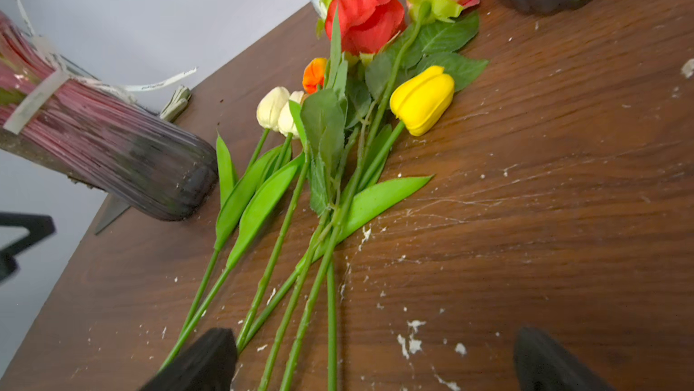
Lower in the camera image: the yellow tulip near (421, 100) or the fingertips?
In the camera image, the fingertips appear lower than the yellow tulip near (421, 100).
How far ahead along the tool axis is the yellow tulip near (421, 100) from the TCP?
139 mm forward.
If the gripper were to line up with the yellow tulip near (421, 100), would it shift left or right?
Right, that's it.
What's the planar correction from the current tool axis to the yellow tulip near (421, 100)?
It's 39 mm right and 37 mm up in the gripper's frame.
